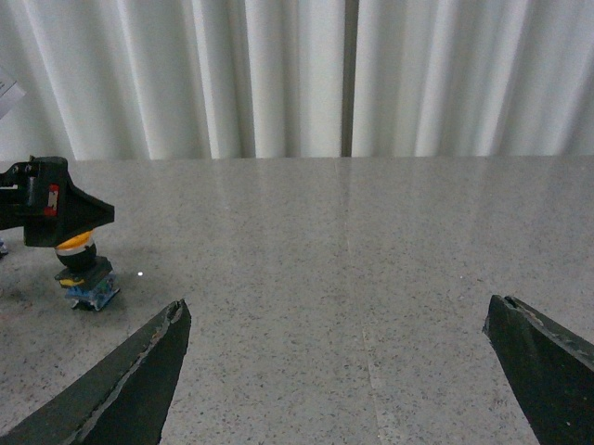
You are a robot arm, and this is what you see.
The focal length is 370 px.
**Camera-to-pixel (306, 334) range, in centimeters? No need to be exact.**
It's about 31 centimeters away.

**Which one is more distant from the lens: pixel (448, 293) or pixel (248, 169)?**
Farther: pixel (248, 169)

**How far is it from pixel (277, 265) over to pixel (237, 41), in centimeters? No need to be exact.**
It comes to 43 centimeters.

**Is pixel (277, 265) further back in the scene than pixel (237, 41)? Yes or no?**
No.

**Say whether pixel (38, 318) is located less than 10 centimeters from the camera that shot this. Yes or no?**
No.

